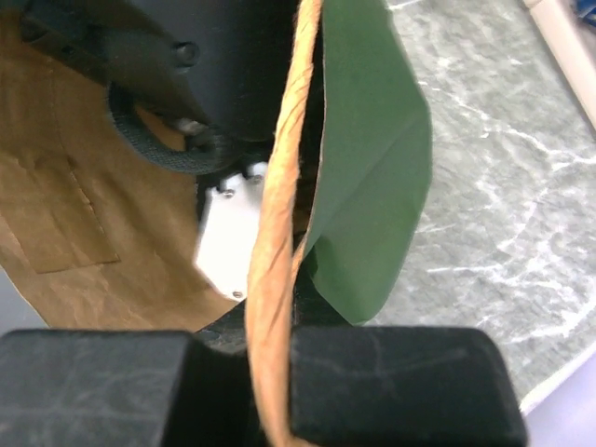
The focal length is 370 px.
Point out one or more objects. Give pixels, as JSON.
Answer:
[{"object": "bag", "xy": [372, 168]}]

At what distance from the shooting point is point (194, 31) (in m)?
0.076

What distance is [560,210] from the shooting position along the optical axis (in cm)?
39.7

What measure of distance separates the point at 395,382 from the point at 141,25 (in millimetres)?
82

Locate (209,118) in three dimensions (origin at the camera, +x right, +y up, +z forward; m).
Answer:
(-0.024, 0.025, 0.090)

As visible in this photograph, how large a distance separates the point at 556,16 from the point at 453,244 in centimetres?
24.8

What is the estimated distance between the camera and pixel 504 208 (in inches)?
15.48

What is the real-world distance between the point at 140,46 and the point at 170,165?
4.4cm

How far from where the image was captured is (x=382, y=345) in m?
0.033

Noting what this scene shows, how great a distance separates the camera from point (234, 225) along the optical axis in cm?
20.5

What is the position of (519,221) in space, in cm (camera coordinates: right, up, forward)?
(23.3, 0.0, 39.5)

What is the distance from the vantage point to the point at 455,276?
1.296 feet

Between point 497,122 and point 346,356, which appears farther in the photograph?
point 497,122

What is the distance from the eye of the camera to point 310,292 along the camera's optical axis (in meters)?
0.105

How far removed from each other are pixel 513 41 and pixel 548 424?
42.9 cm

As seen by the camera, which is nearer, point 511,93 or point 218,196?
point 218,196

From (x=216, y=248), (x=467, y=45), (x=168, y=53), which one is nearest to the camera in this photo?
(x=168, y=53)

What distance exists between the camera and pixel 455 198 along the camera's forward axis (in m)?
0.389
